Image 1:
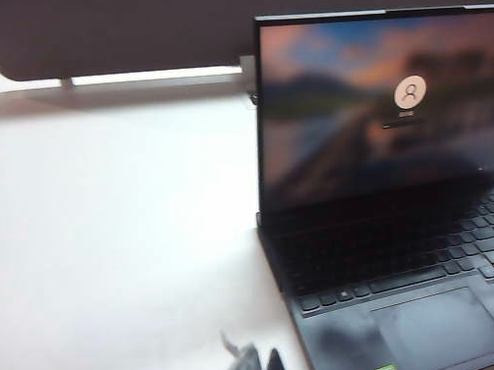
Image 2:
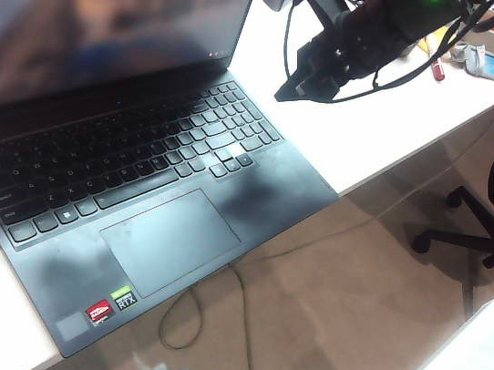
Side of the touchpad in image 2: left.
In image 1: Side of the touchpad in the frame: right.
